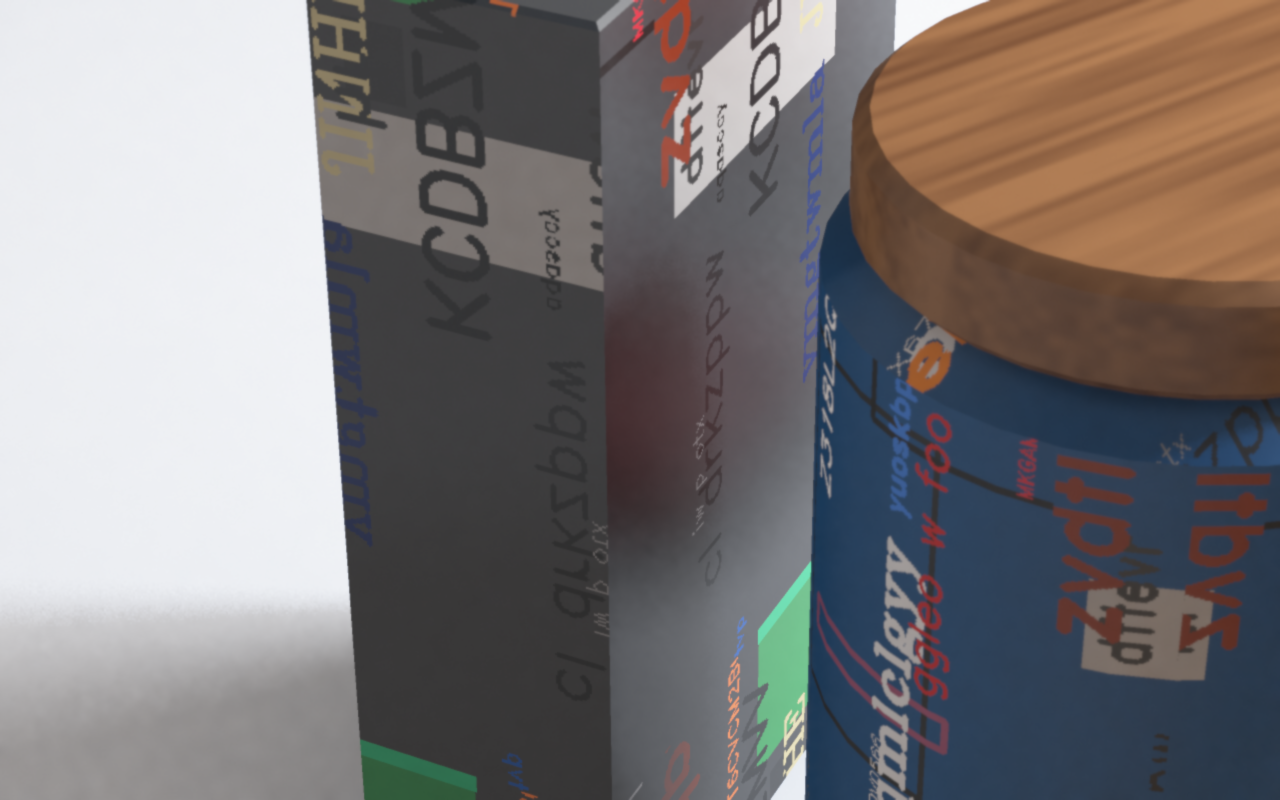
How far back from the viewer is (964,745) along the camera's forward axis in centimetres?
37.0

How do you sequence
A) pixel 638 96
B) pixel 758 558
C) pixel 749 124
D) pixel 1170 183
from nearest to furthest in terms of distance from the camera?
pixel 1170 183
pixel 638 96
pixel 749 124
pixel 758 558

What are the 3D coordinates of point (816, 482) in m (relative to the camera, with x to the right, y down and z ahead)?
(0.022, 0.010, 0.387)

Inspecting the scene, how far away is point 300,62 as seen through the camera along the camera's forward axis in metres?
0.706

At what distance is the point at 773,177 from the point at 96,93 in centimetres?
30.3

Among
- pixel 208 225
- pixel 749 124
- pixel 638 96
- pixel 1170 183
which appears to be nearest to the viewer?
pixel 1170 183

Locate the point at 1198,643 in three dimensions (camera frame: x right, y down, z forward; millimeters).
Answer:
(62, 27, 351)

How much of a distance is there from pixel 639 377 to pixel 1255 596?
0.296ft

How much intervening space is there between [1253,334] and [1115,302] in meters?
0.015

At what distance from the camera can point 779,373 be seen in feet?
1.471

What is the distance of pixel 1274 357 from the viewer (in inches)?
13.17

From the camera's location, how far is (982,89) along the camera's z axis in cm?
36.8

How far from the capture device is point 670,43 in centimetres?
38.5

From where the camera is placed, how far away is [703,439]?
0.427m

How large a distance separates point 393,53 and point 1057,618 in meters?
0.105

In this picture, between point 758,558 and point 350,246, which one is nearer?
point 350,246

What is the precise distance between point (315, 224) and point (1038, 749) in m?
0.312

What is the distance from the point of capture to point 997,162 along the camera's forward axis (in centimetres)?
35.3

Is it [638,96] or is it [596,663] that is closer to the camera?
[638,96]

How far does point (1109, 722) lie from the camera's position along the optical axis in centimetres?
35.9

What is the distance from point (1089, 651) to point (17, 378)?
0.297 metres

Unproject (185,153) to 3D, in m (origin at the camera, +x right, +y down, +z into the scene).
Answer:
(-0.097, -0.053, 0.671)
